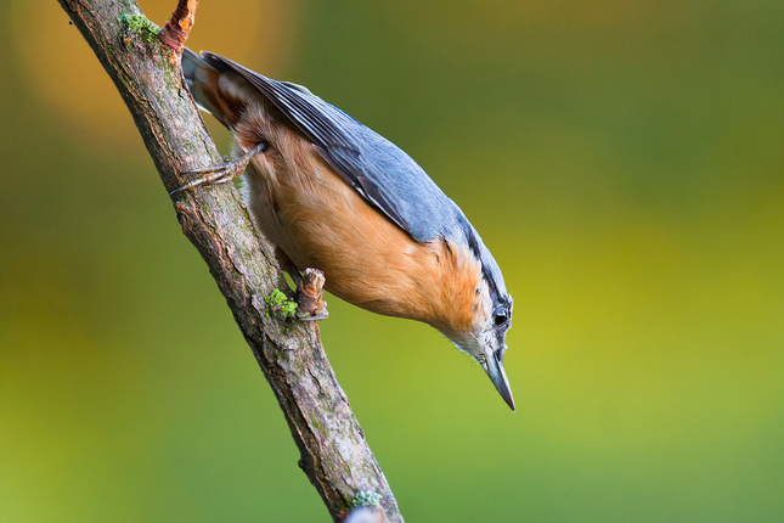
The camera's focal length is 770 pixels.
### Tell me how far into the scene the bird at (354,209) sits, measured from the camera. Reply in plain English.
The camera sees the bird at (354,209) at a depth of 20.5 cm.

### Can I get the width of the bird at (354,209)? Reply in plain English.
The physical width of the bird at (354,209) comes out to 4.4 cm.

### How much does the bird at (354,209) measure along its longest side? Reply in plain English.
Measured along its longest side, the bird at (354,209) is about 13.0 cm.

